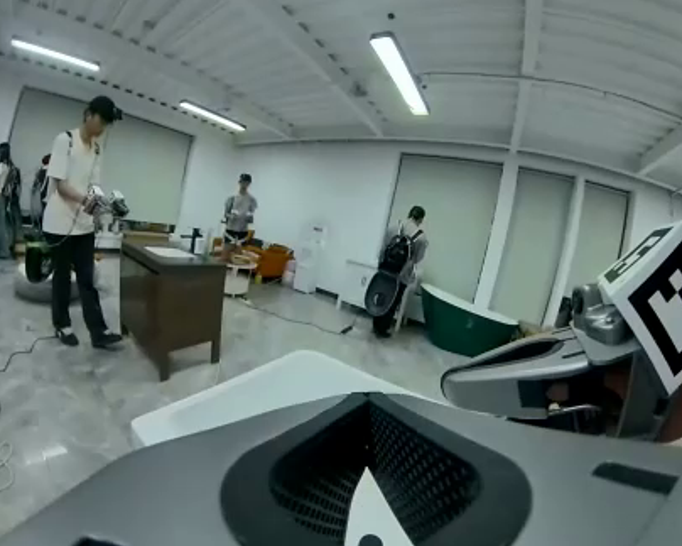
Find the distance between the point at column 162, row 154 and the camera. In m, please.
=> 4.19 m
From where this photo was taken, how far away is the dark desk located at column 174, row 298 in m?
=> 1.38 m
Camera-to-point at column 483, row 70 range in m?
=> 1.80 m
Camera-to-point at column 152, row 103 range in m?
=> 3.63 m
